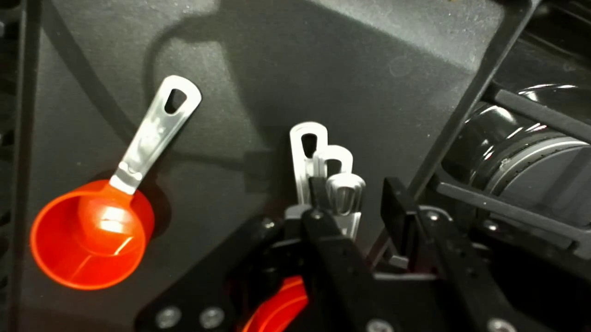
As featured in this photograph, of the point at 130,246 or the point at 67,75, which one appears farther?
the point at 130,246

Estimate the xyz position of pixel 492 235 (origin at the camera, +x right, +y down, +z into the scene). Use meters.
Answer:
(0.067, 0.024, 0.115)

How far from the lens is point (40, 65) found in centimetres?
17.4

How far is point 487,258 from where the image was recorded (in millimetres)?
115

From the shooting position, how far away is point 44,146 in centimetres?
19.3

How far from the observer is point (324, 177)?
0.581 ft

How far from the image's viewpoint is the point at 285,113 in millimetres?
189

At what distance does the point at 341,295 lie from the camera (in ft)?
0.257

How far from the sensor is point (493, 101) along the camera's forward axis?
18.3 centimetres

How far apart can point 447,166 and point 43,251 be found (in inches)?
10.72

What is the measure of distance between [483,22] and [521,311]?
0.138 m

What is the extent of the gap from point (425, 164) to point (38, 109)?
22.0 centimetres

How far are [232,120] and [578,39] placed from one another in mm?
235

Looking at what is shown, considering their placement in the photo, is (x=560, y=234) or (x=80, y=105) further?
(x=560, y=234)

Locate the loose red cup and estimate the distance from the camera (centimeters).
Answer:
(92, 234), 20.6 centimeters

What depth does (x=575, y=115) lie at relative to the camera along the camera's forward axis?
0.257 meters

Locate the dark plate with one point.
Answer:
(221, 69)

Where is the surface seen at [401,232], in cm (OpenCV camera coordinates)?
(4.5, 2.8, 14.4)

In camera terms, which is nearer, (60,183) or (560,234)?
(60,183)
